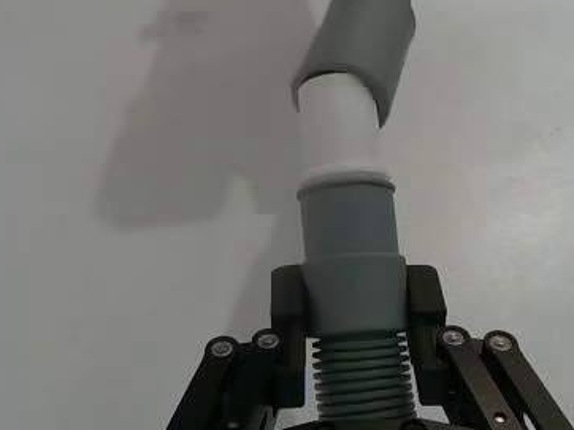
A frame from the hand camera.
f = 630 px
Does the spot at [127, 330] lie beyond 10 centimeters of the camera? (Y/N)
Y
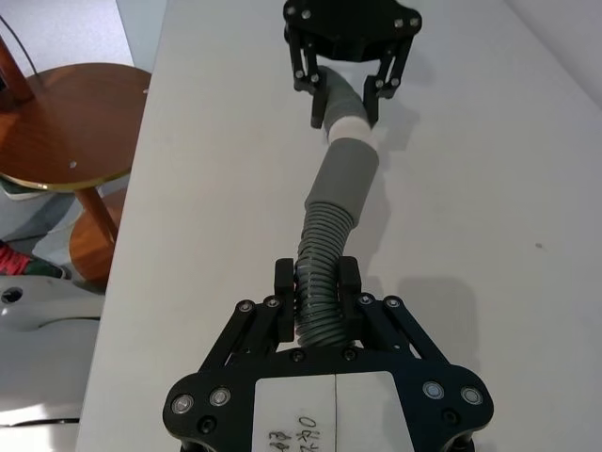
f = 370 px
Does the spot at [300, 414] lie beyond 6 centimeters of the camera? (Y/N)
Y
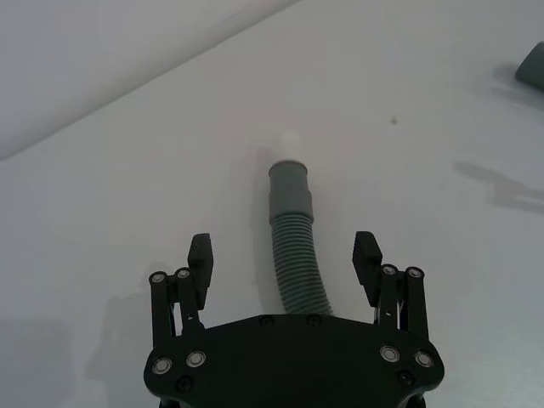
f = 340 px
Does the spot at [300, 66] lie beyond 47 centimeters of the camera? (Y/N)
N
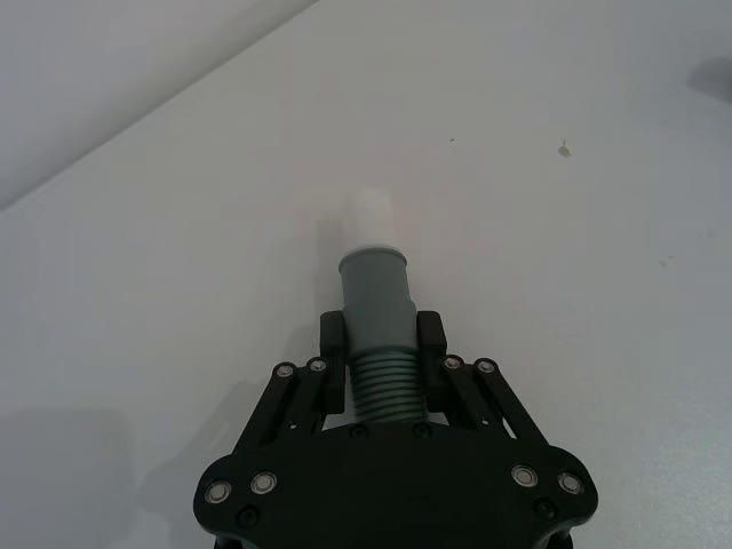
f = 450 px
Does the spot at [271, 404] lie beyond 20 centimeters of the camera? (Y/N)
N
